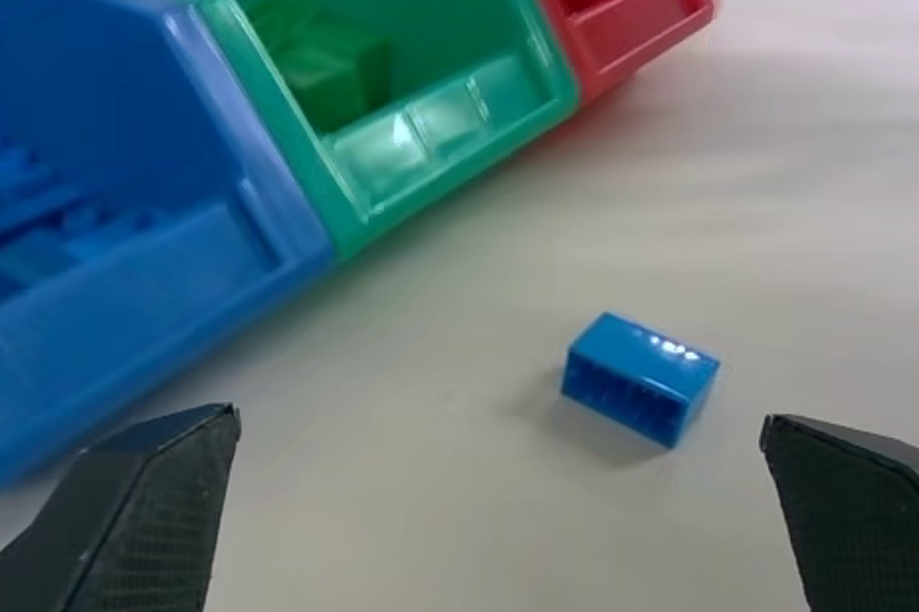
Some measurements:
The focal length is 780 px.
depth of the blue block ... 0.180 metres.
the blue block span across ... 0.033 metres.
